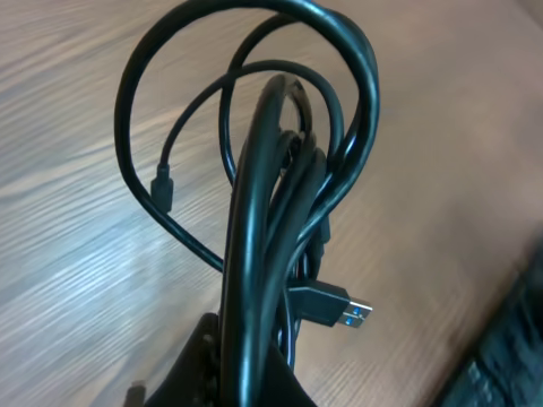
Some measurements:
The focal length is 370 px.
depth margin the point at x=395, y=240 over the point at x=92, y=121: 8.7 cm
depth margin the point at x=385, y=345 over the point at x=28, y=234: 8.8 cm
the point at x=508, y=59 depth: 64.3 cm
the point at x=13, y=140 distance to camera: 28.6 cm
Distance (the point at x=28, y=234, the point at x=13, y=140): 8.3 cm
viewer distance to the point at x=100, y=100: 32.9 cm
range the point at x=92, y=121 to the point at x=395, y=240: 32.6 cm
